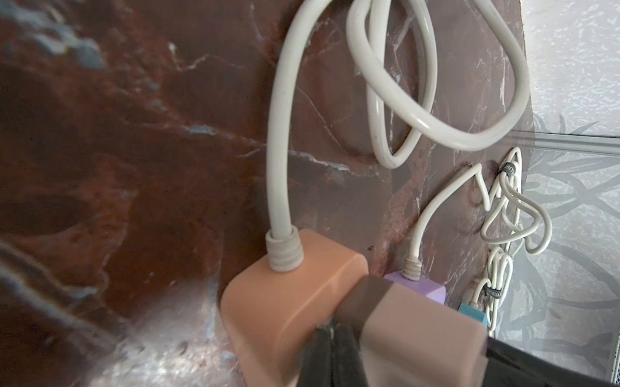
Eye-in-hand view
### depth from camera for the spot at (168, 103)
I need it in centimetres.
8.1cm

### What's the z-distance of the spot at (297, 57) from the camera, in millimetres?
100mm

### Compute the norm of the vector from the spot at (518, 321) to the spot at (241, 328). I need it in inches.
33.5in

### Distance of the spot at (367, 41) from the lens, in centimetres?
10.4cm

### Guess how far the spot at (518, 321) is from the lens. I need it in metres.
0.690m

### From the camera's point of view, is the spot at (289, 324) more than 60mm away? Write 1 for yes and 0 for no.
1

